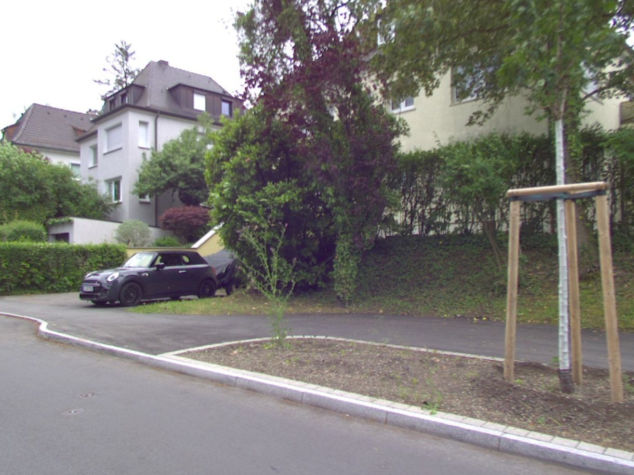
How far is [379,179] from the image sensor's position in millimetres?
10584

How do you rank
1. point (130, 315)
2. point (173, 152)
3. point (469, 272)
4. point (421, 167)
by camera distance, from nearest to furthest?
point (130, 315) < point (469, 272) < point (421, 167) < point (173, 152)

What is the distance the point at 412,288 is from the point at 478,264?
152 centimetres

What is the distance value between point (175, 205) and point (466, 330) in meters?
22.9

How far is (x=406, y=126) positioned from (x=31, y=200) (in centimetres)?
1829

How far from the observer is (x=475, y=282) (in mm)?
10847

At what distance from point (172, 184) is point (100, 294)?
13.6 m

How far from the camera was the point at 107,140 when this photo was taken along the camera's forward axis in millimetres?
28878

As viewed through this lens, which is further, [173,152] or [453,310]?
[173,152]

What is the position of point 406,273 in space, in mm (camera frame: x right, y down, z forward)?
(2014, 799, 12111)

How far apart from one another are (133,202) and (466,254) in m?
19.7

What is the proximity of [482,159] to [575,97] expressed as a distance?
5487 mm

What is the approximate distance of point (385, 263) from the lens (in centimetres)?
1283

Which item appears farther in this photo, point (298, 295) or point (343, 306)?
point (298, 295)

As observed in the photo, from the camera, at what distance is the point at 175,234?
24536 mm

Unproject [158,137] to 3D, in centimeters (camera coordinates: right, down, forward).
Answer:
(-873, -535, 2796)

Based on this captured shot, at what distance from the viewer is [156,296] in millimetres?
13114

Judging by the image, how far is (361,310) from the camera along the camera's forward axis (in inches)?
420

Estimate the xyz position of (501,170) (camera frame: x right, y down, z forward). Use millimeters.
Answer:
(3206, -1136, 9457)

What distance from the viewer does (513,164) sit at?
10.3 meters

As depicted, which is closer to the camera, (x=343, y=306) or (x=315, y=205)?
(x=343, y=306)

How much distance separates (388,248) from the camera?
44.2ft

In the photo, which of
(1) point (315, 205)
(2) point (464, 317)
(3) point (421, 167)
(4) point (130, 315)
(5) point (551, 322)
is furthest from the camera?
(1) point (315, 205)
